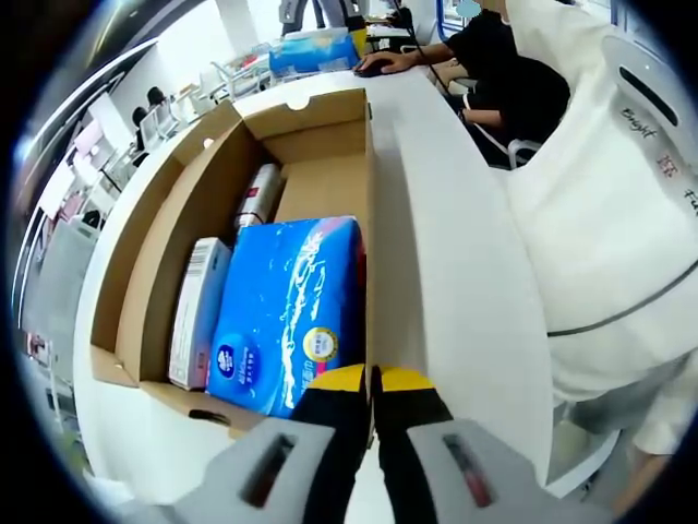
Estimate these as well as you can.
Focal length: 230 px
Assess if the surface at (337, 207) is at a larger distance from the camera than the surface at (348, 343).
Yes
From this vantage point, how far off is the surface at (275, 93) in millimeters? Tell me briefly.
Looks like 480 mm.
The surface at (350, 124) is further than the surface at (455, 251) by how much in millimeters? Tell me briefly.
32 mm farther.
Q: distance between the surface at (538, 399) and the surface at (337, 207) in millimeters? Tell me briefly.
It's about 263 mm.
In three-dimensional space, how far apart are the surface at (437, 326) and the surface at (455, 251) in millimeters? Tell me briefly.
Straight line: 71 mm.
